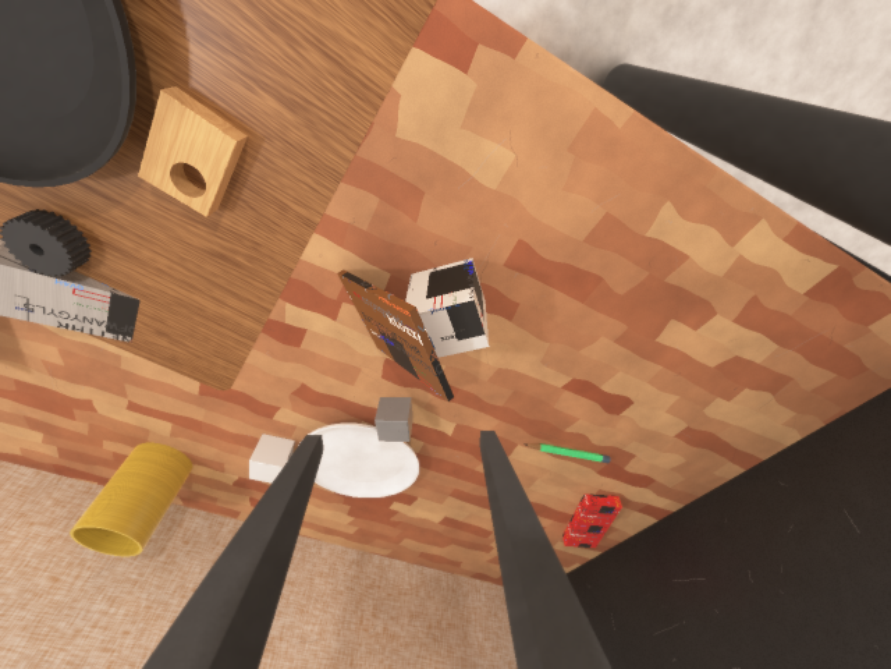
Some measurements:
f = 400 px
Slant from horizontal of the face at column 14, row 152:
29 degrees
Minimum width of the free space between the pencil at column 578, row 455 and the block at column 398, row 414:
5.2 inches
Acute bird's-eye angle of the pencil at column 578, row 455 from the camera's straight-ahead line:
79 degrees
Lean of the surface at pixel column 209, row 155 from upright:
90 degrees
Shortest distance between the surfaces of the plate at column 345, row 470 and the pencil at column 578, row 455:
5.0 inches
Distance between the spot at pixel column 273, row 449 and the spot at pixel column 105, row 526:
6.9 inches
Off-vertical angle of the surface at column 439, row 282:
0 degrees
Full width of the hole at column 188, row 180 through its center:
0.9 inches
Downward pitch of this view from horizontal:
52 degrees
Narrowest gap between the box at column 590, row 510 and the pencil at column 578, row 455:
3.1 inches
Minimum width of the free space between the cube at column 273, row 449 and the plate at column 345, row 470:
0.3 inches
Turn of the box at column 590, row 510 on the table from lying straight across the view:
86 degrees
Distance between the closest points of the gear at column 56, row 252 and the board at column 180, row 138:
3.7 inches
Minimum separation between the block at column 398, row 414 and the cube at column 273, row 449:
4.8 inches
